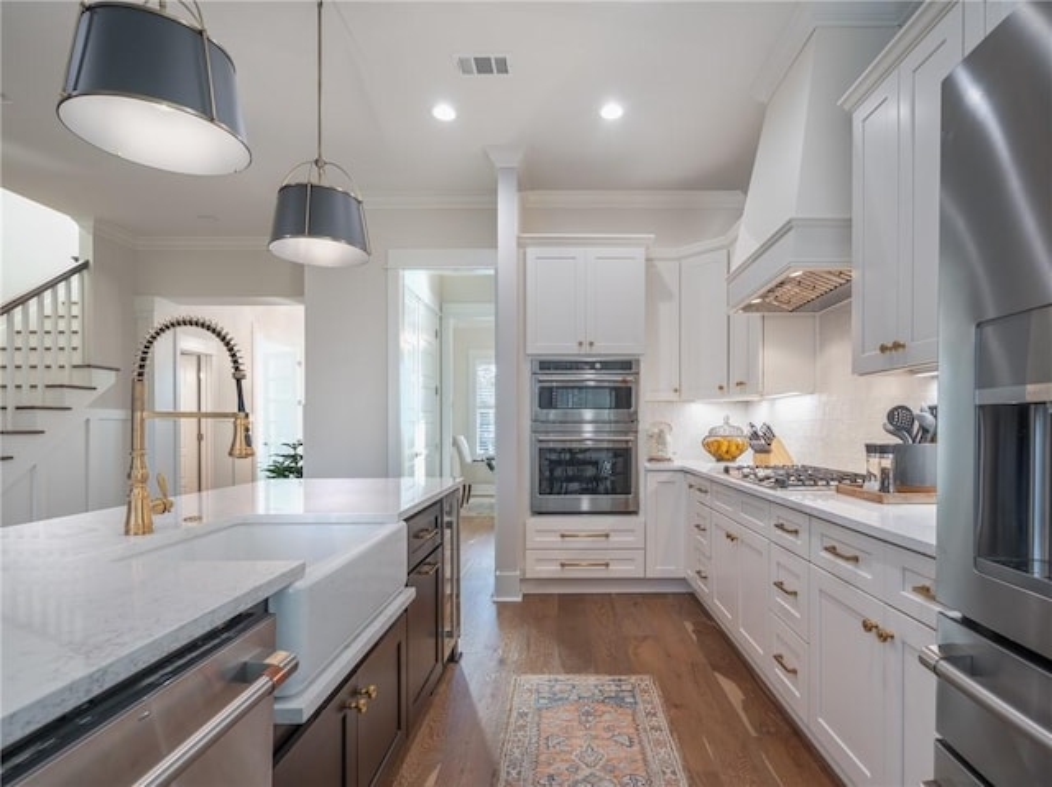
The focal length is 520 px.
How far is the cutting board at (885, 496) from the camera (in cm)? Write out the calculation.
Opposite edges: (835, 491), (936, 500)
Real size ≈ 35.3 cm
Size in the image = √((936 − 835)² + (500 − 491)²) = 101 px
Distance from the camera = focal length × real size / size in the image = 520 × 35.3 / 101 = 181.7 cm
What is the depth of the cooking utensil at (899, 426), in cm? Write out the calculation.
Opposite edges: (902, 404), (902, 441)
Real size ≈ 14.6 cm
Size in the image = 441 − 404 = 37 px
Distance from the camera = focal length × real size / size in the image = 520 × 14.6 / 37 = 205.2 cm
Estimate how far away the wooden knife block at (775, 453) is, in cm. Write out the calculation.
Opposite edges: (752, 459), (793, 459)
Real size ≈ 26.4 cm
Size in the image = 793 − 752 = 41 px
Distance from the camera = focal length × real size / size in the image = 520 × 26.4 / 41 = 334.8 cm
